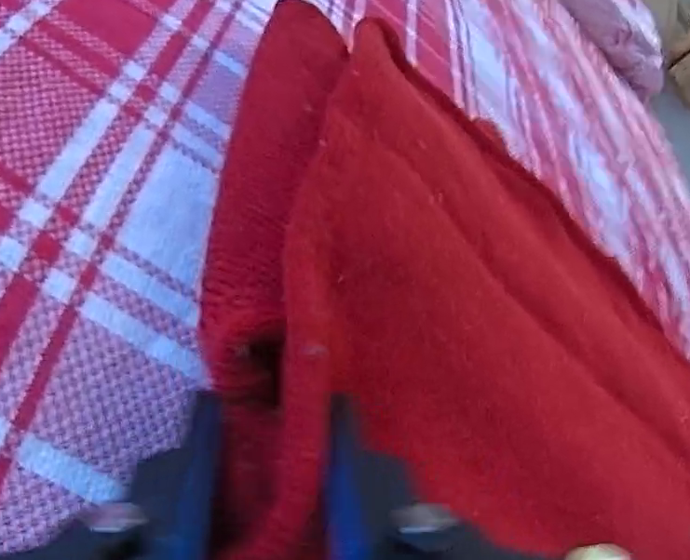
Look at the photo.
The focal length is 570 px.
### How much further away from here is point [504, 33] than point [304, 116]? Give it in millimeters.
373 mm

### depth of point [595, 233]
Give it in millimeters.
410 mm

### Please tell me the depth of point [176, 241] as seen from the camera. Give it in millimeters.
148 mm

### Estimate, in the real 3D scene, the distance from point [504, 33] to point [517, 224]. Give it in millimeters.
391 mm

### If I'm looking through this camera, how far away is point [517, 224]? Give it in millimeters.
247 mm

### Is point [303, 416] set back farther from the camera than point [471, 68]? (Y/N)
N

